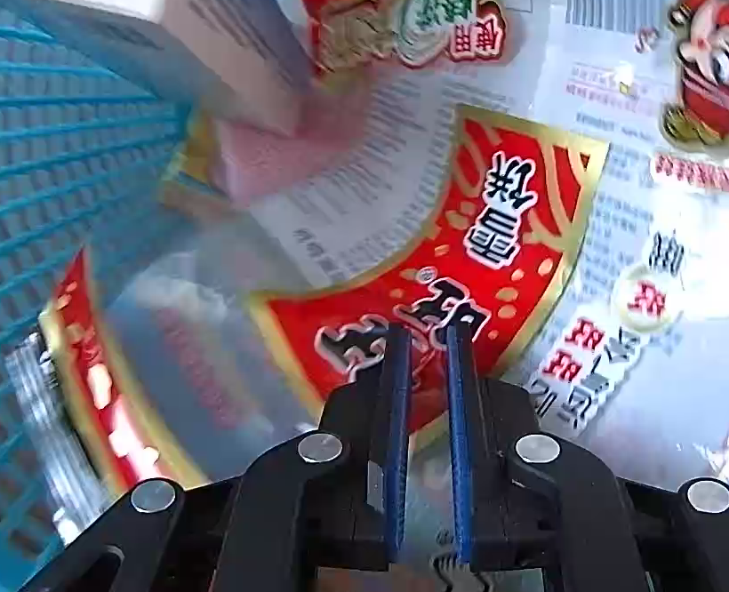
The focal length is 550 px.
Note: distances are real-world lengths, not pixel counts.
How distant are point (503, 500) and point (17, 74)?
169 millimetres

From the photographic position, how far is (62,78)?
153 mm

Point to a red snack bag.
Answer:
(599, 160)

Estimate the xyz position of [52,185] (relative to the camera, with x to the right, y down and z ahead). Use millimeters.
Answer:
(-102, -31, 152)

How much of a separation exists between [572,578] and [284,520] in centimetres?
3.5

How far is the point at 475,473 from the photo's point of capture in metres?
0.077

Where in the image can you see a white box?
(137, 0)

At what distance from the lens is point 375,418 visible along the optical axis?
9.1cm

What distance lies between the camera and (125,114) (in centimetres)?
17.9

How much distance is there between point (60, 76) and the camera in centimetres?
15.2

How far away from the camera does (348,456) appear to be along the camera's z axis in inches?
3.03

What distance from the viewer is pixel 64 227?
15.6 cm

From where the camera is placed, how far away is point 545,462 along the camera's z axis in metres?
0.072

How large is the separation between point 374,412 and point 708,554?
0.188ft

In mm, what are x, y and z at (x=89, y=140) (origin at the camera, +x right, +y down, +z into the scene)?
(-97, -49, 167)
